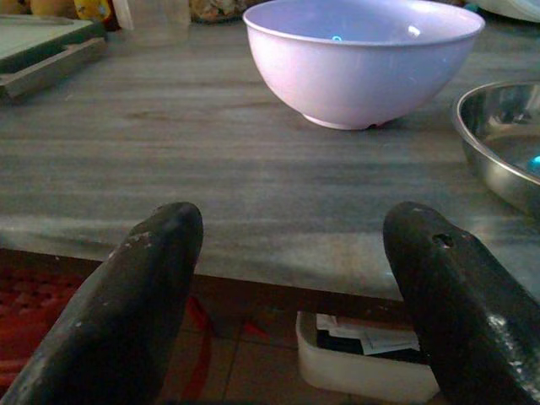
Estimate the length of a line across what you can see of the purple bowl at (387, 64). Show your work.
Physical span ≈ 11.6 cm
Edges: (256, 64), (462, 64)
Span in the image = 462 − 256 = 206 px
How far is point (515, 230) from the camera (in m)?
0.153
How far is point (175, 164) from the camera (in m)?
0.194
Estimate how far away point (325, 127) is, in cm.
22.6
